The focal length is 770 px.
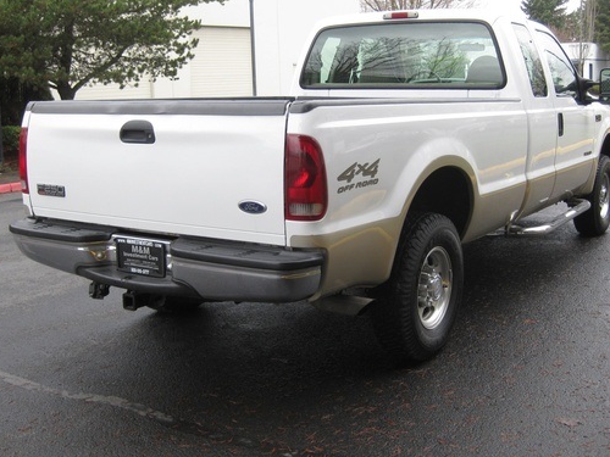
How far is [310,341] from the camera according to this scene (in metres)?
4.98

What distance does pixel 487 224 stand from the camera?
17.3ft

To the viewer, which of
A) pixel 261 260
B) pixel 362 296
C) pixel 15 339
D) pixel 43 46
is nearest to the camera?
pixel 261 260

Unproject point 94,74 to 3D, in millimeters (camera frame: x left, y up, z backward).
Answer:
(4654, 3401, -17107)

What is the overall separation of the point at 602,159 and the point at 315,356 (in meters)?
4.32

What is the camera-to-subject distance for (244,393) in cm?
422

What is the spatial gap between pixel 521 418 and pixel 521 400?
0.22 meters

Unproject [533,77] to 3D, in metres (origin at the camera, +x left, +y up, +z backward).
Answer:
(-1.74, 1.15, -5.85)

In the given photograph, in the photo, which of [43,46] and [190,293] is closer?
[190,293]

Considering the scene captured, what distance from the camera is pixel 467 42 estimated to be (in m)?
5.69

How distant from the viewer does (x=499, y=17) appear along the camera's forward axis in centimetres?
565

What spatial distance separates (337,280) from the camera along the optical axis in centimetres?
377

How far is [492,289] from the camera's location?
19.8 ft

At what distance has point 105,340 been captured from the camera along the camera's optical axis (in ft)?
16.7

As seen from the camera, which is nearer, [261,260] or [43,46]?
[261,260]

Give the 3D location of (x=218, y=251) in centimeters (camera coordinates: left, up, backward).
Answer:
(41, -11, -370)

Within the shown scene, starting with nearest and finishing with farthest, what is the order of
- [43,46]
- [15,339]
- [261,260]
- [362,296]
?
[261,260] → [362,296] → [15,339] → [43,46]

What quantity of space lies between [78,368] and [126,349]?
1.20 ft

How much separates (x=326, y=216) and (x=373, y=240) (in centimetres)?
43

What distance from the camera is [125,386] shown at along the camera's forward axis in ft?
14.3

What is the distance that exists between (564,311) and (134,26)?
13.0 meters

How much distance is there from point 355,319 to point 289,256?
199 centimetres

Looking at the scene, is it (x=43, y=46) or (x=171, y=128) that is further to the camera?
(x=43, y=46)
